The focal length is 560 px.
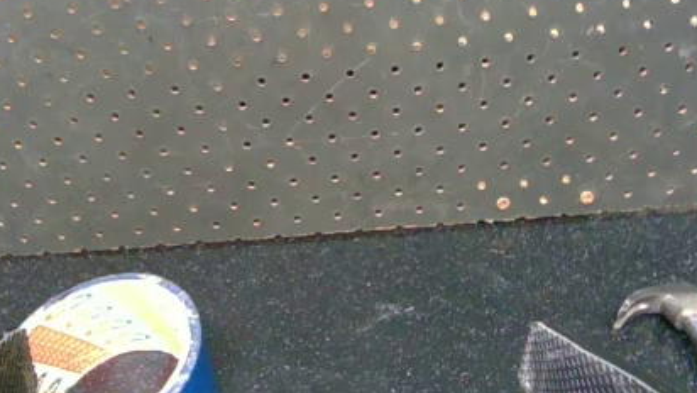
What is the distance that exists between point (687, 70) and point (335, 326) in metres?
0.244

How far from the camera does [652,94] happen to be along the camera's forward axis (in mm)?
337

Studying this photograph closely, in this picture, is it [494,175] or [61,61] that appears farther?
[494,175]

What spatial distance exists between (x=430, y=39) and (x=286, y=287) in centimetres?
16.2

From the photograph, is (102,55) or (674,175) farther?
(674,175)

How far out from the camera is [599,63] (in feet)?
1.071

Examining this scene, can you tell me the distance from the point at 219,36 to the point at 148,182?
0.337 feet

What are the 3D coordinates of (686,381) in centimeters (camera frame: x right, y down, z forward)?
(14.7, 8.1, 27.0)

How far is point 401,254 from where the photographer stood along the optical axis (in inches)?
13.53

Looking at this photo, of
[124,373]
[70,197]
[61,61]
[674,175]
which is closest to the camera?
[124,373]

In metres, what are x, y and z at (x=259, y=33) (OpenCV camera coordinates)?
(-0.050, -0.091, 0.302)

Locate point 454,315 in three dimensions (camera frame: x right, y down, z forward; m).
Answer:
(0.054, 0.062, 0.304)

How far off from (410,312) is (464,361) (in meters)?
0.039

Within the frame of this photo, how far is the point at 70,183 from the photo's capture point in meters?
0.331

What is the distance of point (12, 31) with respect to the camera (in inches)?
11.41

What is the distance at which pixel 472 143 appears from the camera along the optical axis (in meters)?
0.340

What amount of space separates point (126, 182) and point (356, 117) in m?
0.148

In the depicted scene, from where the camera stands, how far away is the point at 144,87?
31.0cm

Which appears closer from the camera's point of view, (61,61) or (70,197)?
(61,61)

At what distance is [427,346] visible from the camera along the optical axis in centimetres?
28.8

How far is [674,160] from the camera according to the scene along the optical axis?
14.01 inches

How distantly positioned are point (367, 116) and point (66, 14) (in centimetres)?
18.2

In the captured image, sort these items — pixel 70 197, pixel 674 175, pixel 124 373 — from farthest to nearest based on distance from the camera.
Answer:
1. pixel 674 175
2. pixel 70 197
3. pixel 124 373
